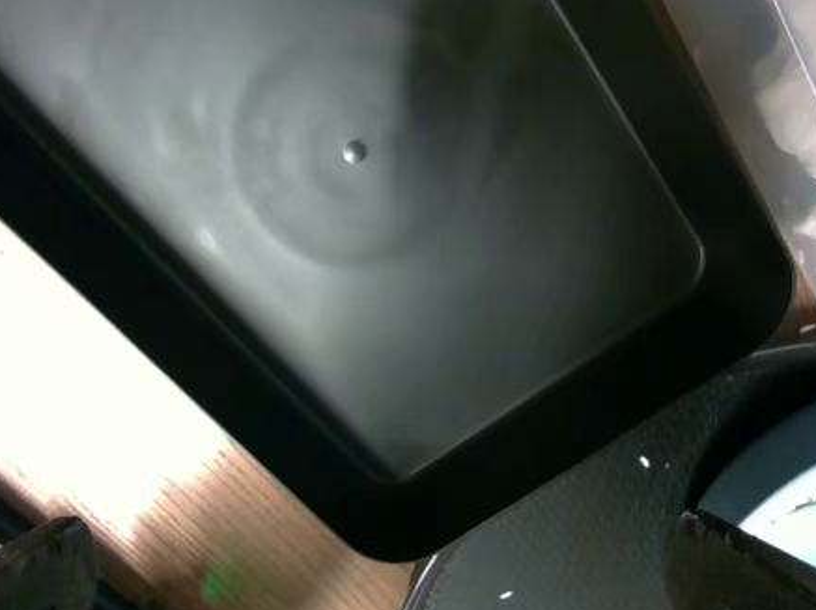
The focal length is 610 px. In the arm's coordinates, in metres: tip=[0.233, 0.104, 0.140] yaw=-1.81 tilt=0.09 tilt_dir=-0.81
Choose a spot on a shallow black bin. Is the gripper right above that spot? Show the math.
Shallow black bin: pixel (338, 217)
Spot straight below the gripper: (359, 272)
Gap right in the image ≈ -0.008 m
Gap up in the image ≈ 0.023 m
Image right, in the arm's axes = (cos(yaw), sin(yaw)) = (cos(-1.81), sin(-1.81)) = (-0.237, -0.972)
Image up, in the arm's axes = (-sin(yaw), cos(yaw)) = (0.972, -0.237)
Move = gap right × image right + gap up × image up = -0.008 × (-0.237, -0.972) + 0.023 × (0.972, -0.237) = (0.024, 0.002) m
Goal = tip + move = (0.233, 0.104) + (0.024, 0.002) = (0.257, 0.106) m
Distance to move = √(0.024² + 0.002²) = 0.024 m
Lined up (within 0.02 m)? 0.024 ≥ 0.02, so no
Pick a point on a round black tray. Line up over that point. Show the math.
Round black tray: pixel (564, 573)
Spot straight below the gripper: (359, 272)
Gap right in the image ≈ 0.100 m
Gap up in the image ≈ -0.151 m
Image right, in the arm's axes = (cos(yaw), sin(yaw)) = (cos(-1.81), sin(-1.81)) = (-0.237, -0.972)
Image up, in the arm's axes = (-sin(yaw), cos(yaw)) = (0.972, -0.237)
Move = gap right × image right + gap up × image up = 0.100 × (-0.237, -0.972) + (-0.151) × (0.972, -0.237) = (-0.170, -0.061) m
Goal = tip + move = (0.233, 0.104) + (-0.170, -0.061) = (0.063, 0.043) m
Distance to move = √((-0.170)² + (-0.061)²) = 0.181 m
Lined up to begin with (within 0.02 m)? 0.181 ≥ 0.02, so no
